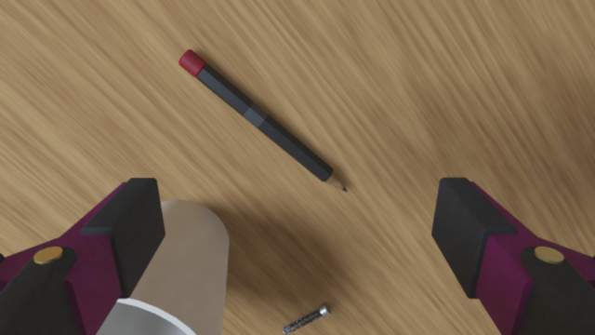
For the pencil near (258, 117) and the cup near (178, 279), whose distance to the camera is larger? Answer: the pencil
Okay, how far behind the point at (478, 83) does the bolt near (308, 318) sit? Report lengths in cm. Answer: 5.9cm
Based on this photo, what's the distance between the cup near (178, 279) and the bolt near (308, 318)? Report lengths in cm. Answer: 13.3cm
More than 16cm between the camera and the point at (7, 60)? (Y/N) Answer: Y
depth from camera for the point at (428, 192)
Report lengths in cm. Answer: 23.8cm
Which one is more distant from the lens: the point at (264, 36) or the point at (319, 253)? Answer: the point at (319, 253)
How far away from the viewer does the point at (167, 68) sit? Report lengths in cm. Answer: 21.0cm
